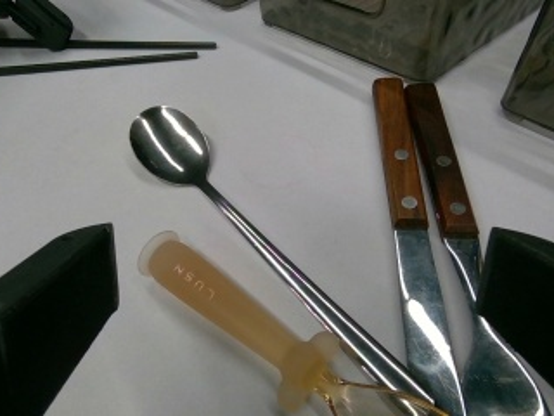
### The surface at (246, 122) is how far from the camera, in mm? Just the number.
214

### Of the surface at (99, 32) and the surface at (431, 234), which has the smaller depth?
surface at (431, 234)

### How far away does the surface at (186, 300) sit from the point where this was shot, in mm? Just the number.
134

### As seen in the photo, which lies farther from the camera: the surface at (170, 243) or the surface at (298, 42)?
surface at (298, 42)

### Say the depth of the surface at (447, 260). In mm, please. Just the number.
145

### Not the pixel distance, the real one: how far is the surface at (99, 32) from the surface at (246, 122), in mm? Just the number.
204

